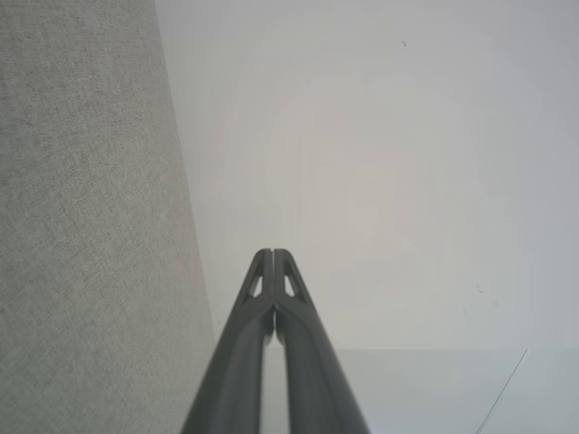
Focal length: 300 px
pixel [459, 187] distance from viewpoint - 24.4in
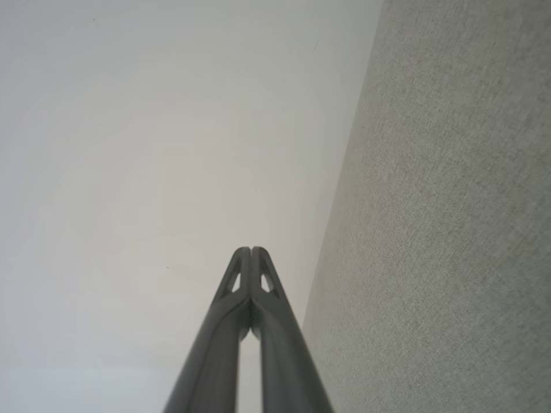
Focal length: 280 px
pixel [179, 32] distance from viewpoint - 17.8in
